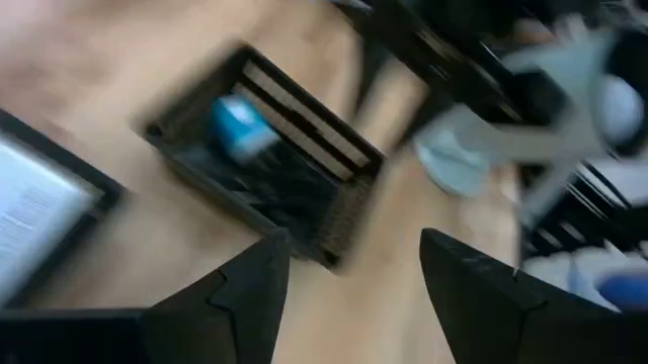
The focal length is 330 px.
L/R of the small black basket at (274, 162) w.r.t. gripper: left
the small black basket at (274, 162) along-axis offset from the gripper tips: 152mm
